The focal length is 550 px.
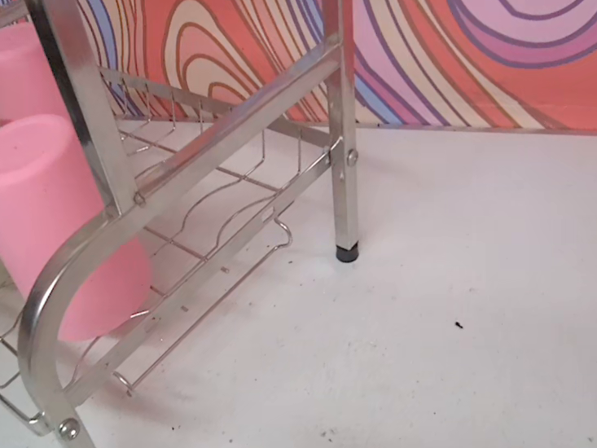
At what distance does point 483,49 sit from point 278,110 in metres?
0.292

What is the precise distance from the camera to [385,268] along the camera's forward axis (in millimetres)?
402

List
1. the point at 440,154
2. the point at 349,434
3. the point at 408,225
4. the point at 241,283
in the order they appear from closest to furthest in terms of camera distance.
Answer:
the point at 349,434, the point at 241,283, the point at 408,225, the point at 440,154

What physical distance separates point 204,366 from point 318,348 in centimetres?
7.5

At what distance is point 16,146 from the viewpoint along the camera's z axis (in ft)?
0.868

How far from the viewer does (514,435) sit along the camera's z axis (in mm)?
302

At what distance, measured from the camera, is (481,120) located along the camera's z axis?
0.548 metres

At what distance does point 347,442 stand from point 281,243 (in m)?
0.167

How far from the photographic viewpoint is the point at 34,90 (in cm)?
36.8

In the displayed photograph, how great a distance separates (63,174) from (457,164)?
32.8 centimetres

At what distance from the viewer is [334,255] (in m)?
0.416

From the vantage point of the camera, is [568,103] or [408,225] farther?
[568,103]

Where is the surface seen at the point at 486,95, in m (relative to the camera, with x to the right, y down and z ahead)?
(0.159, -0.102, 0.534)

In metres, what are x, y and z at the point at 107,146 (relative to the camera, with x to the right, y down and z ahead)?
(-0.074, -0.027, 0.203)

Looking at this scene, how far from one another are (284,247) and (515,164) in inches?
7.66

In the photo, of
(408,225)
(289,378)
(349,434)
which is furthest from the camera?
(408,225)

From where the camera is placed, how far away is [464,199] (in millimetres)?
450

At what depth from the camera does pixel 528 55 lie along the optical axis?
19.99 inches

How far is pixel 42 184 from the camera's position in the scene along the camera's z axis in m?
0.254

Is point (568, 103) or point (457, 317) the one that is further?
point (568, 103)

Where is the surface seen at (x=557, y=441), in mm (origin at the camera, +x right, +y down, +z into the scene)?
(131, 107, 299)

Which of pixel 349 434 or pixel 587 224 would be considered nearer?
pixel 349 434

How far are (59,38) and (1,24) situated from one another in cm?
34.2
